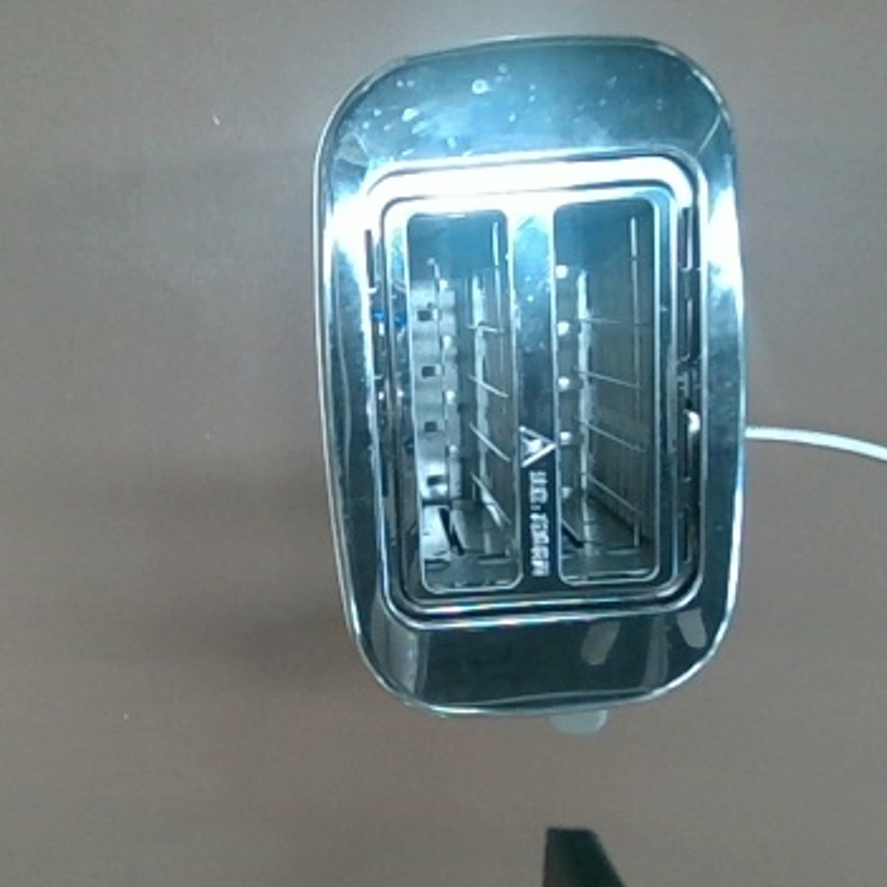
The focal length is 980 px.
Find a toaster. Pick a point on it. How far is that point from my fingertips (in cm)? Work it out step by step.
Where the fingertips would meet: pixel (265, 850), depth ≈ 16.4 cm
Toaster: pixel (531, 365), depth ≈ 36.2 cm
Ahead = object depth - fingertip depth = 36.2 - 16.4 = 19.8 cm
Right of the fingertips ≈ 8.5 cm
Down from the fingertips ≈ -10.8 cm
Straight-line distance = √(ahead² + right² + down²) = √(19.8² + 8.5² + (-10.8)²) = 24.1 cm
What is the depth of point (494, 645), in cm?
37.1
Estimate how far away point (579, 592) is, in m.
0.37
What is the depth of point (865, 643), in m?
0.56
